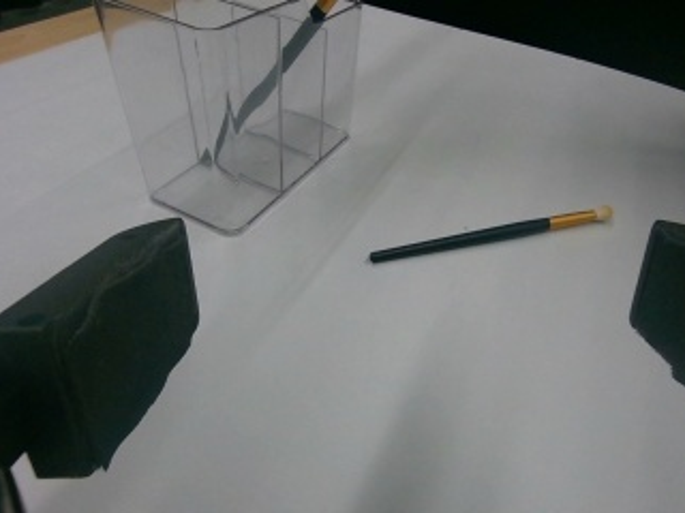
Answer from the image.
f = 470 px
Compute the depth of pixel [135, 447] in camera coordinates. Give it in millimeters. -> 166
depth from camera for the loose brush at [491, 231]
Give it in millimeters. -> 251
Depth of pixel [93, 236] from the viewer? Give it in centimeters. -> 23.8
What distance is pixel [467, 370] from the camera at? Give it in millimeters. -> 193
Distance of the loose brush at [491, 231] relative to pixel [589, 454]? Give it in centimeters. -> 12.2
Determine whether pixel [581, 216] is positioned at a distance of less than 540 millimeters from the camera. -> Yes
